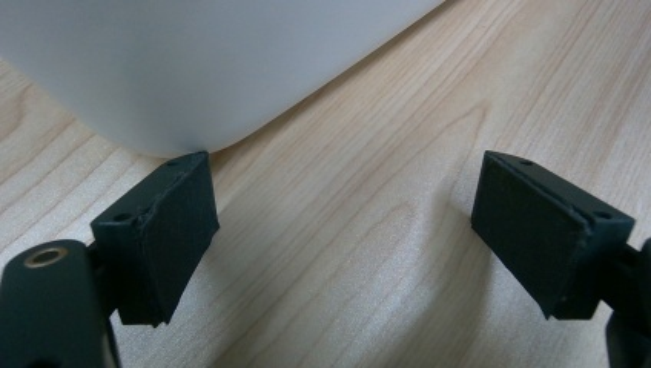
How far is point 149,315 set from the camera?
0.203 feet

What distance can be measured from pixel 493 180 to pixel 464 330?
0.042 metres

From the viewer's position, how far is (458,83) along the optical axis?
124mm

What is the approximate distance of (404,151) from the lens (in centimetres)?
11.2

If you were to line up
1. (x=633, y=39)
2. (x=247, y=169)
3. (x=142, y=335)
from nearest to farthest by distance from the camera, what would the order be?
(x=142, y=335), (x=247, y=169), (x=633, y=39)

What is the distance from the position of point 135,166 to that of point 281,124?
1.97 inches

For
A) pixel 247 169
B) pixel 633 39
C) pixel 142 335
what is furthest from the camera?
pixel 633 39

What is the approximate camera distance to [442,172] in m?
0.109

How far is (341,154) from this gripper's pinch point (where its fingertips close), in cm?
0.7

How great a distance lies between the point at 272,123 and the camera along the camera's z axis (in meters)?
0.117

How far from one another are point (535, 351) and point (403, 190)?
0.056 metres

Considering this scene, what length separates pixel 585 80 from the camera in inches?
4.94

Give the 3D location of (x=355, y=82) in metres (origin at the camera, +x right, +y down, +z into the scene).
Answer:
(0.011, -0.038, 0.124)

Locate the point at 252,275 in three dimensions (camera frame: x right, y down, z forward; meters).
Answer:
(-0.021, 0.026, 0.096)

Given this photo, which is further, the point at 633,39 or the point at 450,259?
the point at 633,39

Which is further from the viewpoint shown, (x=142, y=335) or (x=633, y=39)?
(x=633, y=39)

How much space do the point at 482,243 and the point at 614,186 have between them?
0.051 m

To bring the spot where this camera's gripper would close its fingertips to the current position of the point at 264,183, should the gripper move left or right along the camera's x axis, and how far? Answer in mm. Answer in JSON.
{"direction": "left", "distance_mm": 24}

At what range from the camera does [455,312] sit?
3.62 inches

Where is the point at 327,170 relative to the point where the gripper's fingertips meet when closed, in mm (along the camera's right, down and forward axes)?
(-4, 0, 2)

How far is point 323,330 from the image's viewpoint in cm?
9.0

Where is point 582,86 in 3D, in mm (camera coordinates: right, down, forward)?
(97, -37, 124)

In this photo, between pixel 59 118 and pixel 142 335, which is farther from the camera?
pixel 59 118

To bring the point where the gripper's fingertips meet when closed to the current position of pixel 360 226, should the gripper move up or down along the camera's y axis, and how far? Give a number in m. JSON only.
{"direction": "down", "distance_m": 0.017}

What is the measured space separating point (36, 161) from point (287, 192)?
0.084 m

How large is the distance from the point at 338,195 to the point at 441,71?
0.065m

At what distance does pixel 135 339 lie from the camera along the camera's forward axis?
88 mm
